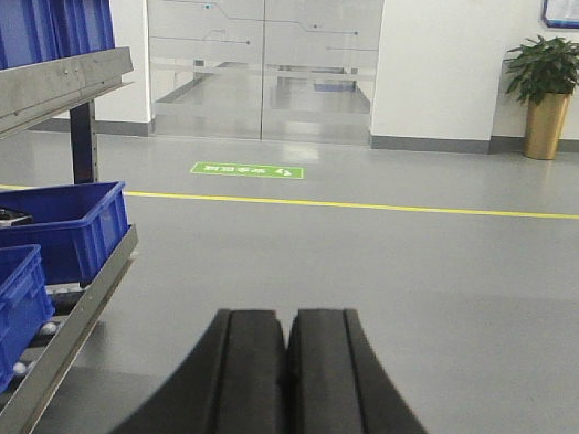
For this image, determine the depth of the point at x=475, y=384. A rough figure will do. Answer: 165 centimetres
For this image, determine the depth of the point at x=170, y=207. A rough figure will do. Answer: 294 centimetres
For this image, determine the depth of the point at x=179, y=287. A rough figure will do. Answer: 211 centimetres
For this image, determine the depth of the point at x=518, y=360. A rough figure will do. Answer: 178 centimetres
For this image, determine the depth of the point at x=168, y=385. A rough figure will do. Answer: 10 centimetres
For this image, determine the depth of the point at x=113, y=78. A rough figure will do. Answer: 143 centimetres
